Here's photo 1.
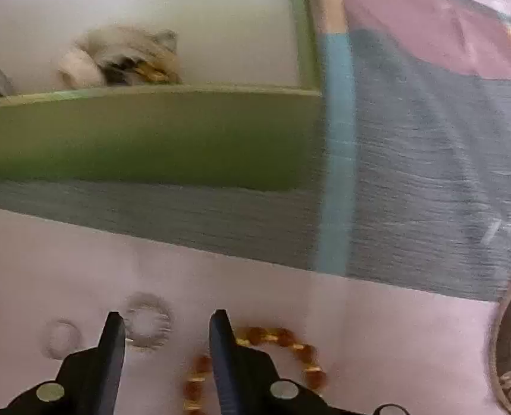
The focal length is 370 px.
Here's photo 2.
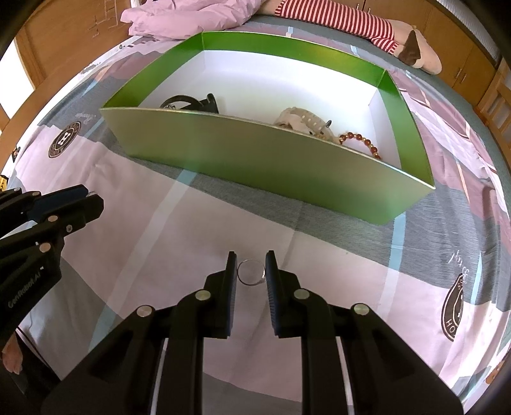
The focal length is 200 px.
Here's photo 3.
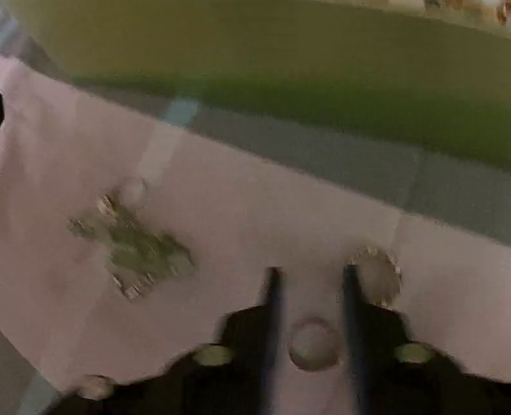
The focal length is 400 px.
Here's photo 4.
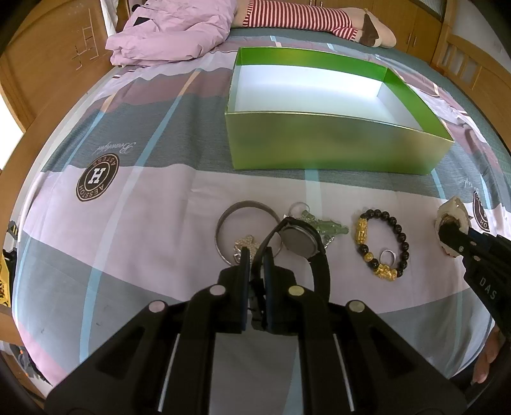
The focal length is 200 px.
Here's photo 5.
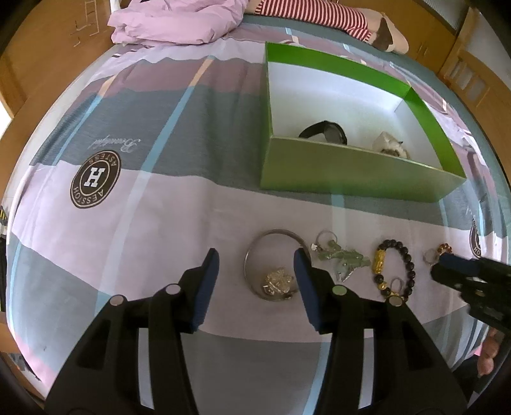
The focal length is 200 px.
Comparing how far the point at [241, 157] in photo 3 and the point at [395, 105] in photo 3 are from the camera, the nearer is the point at [395, 105] in photo 3.
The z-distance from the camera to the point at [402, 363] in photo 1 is 15.0cm.
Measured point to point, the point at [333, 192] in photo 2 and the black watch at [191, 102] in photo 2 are 17.2cm apart.
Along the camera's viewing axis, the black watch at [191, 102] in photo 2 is 18.7cm out.
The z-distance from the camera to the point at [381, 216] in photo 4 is 17.1cm.
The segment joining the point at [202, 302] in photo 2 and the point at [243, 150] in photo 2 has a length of 9.6cm.
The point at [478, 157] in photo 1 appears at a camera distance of 18.7cm.
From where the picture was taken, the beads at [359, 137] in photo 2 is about 19.5cm away.
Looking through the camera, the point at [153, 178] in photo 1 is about 17.1cm away.
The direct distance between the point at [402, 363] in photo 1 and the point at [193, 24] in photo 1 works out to 23.1cm.
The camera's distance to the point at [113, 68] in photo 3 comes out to 17.3cm.
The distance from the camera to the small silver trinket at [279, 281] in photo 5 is 15.4cm.
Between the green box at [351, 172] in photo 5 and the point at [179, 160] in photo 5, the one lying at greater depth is the point at [179, 160] in photo 5.
